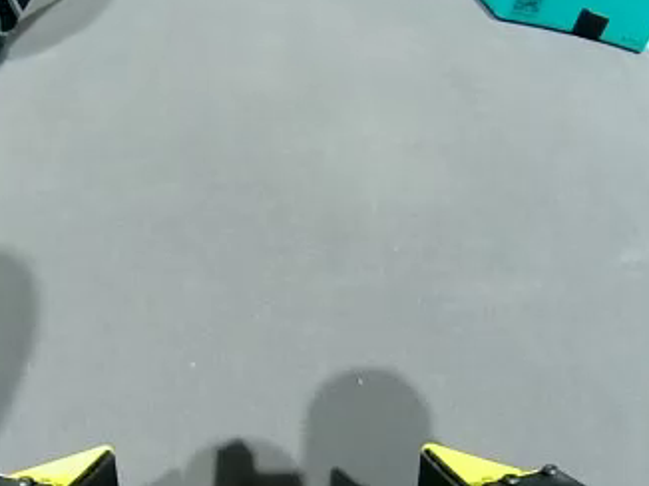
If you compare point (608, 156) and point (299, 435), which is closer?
point (299, 435)

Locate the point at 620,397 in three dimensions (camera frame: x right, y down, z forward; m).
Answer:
(0.222, 0.100, 0.239)

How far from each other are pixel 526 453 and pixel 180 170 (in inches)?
12.20

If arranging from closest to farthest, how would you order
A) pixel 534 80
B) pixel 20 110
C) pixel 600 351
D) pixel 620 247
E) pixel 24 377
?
pixel 24 377 < pixel 600 351 < pixel 620 247 < pixel 20 110 < pixel 534 80

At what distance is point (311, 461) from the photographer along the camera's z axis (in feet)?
0.70

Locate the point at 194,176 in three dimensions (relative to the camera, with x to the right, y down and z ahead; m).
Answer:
(-0.094, -0.051, 0.298)

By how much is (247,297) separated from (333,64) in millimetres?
235

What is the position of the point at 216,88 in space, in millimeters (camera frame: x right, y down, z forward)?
(-90, -137, 344)

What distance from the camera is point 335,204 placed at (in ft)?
0.96

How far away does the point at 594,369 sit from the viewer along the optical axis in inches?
9.76

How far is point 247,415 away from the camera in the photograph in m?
0.22

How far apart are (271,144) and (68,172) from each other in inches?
6.59

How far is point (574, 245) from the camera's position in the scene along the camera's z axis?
11.58 inches

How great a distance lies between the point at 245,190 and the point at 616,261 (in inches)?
11.93

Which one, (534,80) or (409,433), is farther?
(534,80)

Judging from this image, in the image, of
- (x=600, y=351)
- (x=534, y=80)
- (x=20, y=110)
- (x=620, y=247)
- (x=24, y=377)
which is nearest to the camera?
(x=24, y=377)

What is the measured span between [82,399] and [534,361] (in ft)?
0.96

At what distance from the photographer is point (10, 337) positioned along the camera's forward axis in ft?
0.75

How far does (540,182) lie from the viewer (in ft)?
1.05

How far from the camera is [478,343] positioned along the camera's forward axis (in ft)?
0.83

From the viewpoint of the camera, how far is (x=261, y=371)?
0.23 m

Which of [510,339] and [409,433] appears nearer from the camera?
[409,433]

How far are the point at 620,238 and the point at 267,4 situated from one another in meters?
0.42
